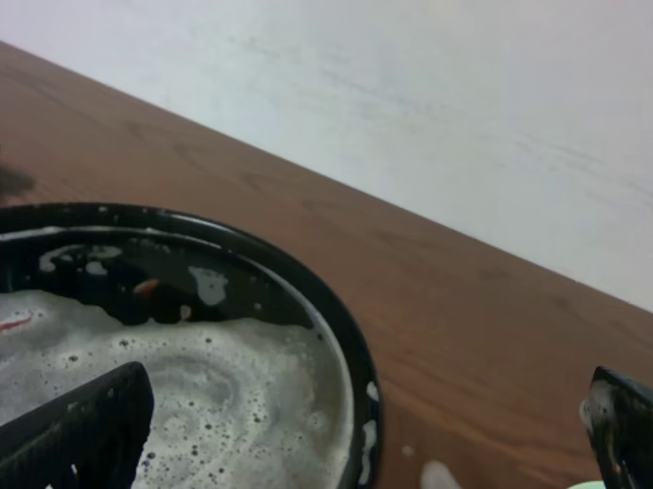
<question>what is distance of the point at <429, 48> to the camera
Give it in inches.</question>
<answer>~21 in</answer>
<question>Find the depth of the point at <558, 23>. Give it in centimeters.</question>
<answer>~48 cm</answer>
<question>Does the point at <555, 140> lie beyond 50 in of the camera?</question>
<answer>no</answer>
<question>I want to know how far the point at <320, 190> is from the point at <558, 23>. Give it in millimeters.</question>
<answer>~350 mm</answer>
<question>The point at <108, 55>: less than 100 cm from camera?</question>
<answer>yes</answer>
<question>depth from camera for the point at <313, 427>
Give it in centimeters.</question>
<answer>~29 cm</answer>
